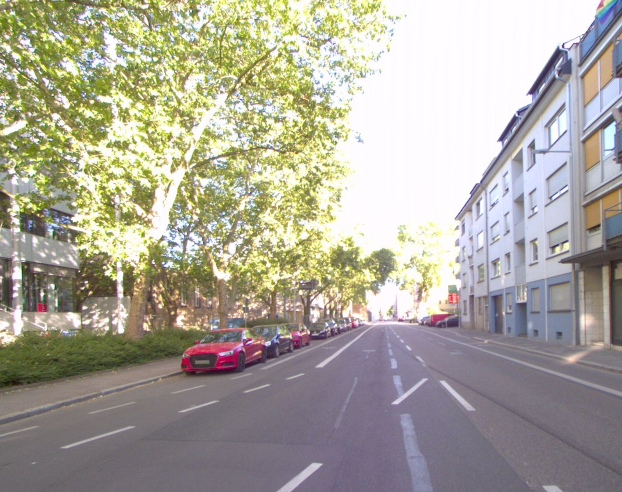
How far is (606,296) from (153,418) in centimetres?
1550

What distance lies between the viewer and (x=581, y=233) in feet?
51.4

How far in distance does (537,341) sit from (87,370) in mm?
19944

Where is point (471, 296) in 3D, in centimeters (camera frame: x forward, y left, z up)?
(3753, -1639, -499)

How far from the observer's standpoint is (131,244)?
1471cm

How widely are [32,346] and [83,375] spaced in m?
1.96

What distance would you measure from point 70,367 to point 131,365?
100 inches

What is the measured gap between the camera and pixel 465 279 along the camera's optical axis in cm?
4078

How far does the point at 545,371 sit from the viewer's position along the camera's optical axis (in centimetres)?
1032

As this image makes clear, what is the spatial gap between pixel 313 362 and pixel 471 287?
1091 inches

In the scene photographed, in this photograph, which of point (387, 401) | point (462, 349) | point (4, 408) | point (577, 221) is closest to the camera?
point (387, 401)

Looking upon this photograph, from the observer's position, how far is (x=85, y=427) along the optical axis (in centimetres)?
719

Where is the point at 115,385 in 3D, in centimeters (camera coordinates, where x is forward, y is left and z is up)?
(1148, 528, -393)

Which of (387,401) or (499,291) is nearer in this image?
(387,401)

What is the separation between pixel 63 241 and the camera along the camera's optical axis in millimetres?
35079

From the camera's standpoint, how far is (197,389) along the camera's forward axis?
34.3 feet

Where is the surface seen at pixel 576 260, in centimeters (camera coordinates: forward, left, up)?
(1426, -1059, -48)

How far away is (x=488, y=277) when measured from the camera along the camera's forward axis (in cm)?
3084

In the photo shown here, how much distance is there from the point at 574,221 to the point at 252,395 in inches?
601

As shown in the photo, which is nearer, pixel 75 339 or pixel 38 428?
pixel 38 428

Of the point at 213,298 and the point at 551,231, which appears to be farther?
the point at 213,298

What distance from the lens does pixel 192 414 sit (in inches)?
294

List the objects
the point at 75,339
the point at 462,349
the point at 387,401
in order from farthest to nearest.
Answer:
the point at 462,349
the point at 75,339
the point at 387,401
